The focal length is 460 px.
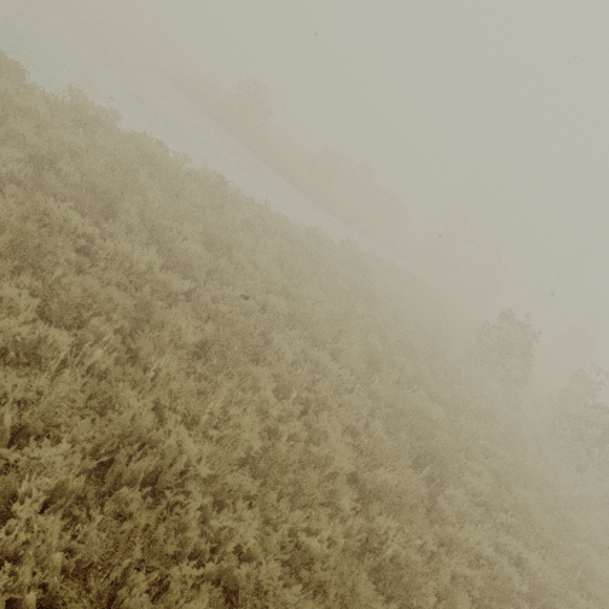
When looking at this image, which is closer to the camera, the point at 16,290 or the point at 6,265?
the point at 16,290

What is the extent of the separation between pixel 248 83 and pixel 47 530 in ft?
100

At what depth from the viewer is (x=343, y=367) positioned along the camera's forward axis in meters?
9.01

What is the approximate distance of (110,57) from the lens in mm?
20718

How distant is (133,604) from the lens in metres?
3.20

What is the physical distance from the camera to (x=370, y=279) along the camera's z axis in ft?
54.8

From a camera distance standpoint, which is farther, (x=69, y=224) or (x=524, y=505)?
(x=524, y=505)

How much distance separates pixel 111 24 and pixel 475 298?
101 ft

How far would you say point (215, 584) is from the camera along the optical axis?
12.3 feet

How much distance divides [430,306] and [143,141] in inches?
564

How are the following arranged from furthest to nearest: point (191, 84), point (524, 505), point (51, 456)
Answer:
point (191, 84), point (524, 505), point (51, 456)

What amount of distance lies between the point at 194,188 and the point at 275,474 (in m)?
8.25

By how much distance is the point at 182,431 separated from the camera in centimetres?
435

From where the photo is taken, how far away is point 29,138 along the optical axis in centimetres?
787

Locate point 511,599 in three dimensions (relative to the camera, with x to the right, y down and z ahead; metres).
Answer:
(3.11, 4.44, 6.28)

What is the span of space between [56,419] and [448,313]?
2012 centimetres

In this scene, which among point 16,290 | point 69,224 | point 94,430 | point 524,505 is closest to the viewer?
point 94,430

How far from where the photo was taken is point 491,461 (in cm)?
988

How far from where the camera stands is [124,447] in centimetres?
461

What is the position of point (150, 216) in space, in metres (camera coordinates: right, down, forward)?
(-2.66, -1.51, 8.51)

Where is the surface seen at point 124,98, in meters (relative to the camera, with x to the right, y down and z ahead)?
(-6.10, -7.07, 17.06)

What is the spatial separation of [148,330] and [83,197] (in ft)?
7.78
